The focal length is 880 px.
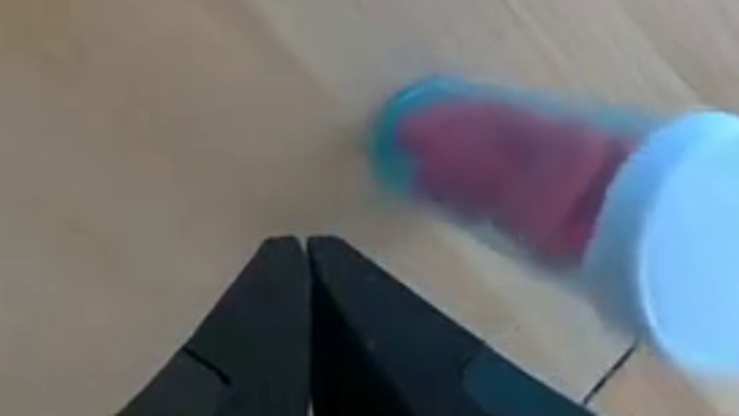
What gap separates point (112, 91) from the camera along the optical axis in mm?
126

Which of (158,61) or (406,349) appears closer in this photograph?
(406,349)

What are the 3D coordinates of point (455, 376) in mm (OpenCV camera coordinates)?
(6, 13, 72)

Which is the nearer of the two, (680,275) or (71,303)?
(680,275)

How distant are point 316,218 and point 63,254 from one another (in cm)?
4.1

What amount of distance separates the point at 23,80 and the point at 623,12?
10.4 centimetres

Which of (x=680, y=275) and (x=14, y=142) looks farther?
(x=14, y=142)

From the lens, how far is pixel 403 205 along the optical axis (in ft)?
0.50

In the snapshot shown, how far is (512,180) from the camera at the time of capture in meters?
0.11

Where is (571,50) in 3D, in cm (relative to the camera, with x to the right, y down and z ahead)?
(3.5, -2.8, 15.9)

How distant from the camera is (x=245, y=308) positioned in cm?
8.3

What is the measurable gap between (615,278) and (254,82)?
0.06m

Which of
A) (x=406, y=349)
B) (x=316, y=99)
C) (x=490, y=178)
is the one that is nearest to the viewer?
(x=406, y=349)

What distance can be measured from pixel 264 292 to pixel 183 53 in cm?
5.5

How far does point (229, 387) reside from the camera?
6.8 cm

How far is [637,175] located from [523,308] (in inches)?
3.08

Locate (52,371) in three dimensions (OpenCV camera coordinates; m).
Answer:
(-0.049, 0.025, 0.132)

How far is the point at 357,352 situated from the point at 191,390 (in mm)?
18

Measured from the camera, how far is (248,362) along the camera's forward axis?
2.85 inches

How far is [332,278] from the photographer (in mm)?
93

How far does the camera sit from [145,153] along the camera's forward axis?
13.0cm

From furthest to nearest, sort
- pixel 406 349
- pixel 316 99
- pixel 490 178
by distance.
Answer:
pixel 316 99 → pixel 490 178 → pixel 406 349

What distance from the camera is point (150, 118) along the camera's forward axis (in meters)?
0.13
